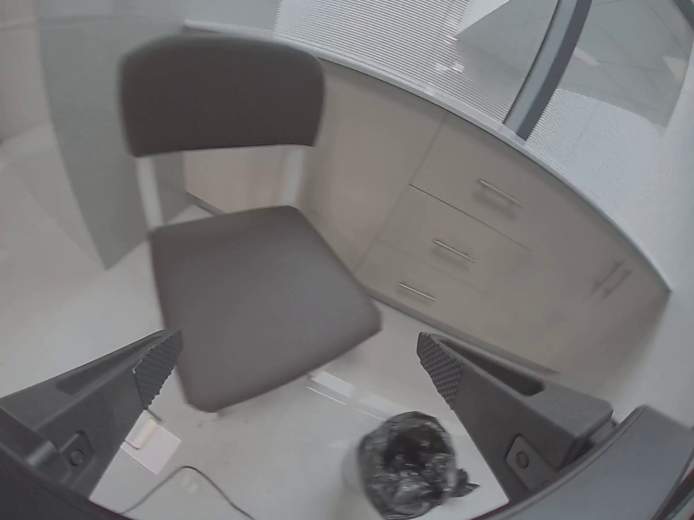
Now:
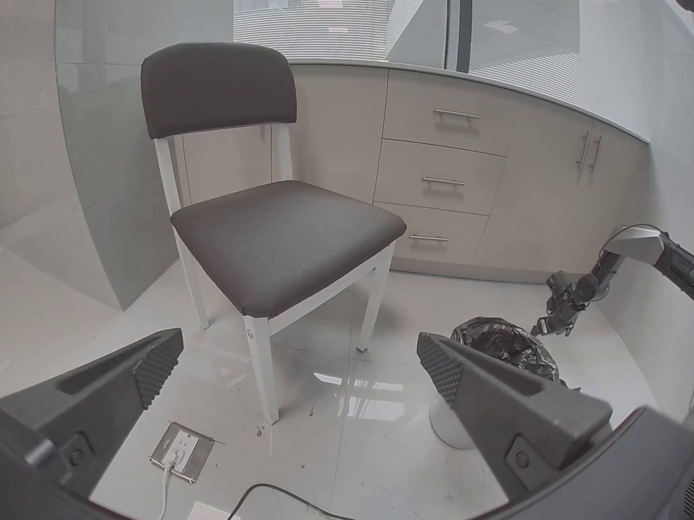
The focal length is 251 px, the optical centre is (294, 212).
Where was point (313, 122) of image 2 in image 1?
[339, 138]
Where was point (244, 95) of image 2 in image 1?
[254, 114]
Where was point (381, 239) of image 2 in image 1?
[346, 344]
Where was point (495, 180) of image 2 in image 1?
[507, 267]
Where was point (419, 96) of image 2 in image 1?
[470, 156]
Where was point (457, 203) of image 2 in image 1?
[460, 272]
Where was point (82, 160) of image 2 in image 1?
[72, 135]
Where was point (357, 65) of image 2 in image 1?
[413, 94]
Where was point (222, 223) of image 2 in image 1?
[193, 275]
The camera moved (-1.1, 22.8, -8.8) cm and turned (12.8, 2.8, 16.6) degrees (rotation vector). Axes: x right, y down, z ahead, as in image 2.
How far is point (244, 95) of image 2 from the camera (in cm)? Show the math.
Same point in image 1: (254, 114)
Lens distortion: too large to triangulate
Depth ≈ 55.4 cm
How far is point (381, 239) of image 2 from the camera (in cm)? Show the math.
Same point in image 1: (346, 344)
Lens distortion: too large to triangulate
Depth ≈ 43.0 cm
